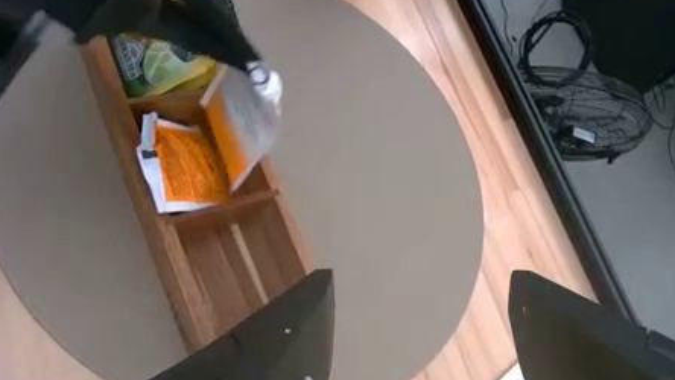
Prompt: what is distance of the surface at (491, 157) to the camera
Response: about 49 centimeters

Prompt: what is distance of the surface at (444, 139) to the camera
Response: about 47 centimeters

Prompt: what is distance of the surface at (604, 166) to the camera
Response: about 199 centimeters

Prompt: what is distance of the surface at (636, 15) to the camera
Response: about 205 centimeters

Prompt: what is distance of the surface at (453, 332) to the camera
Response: about 39 centimeters

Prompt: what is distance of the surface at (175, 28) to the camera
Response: about 23 centimeters

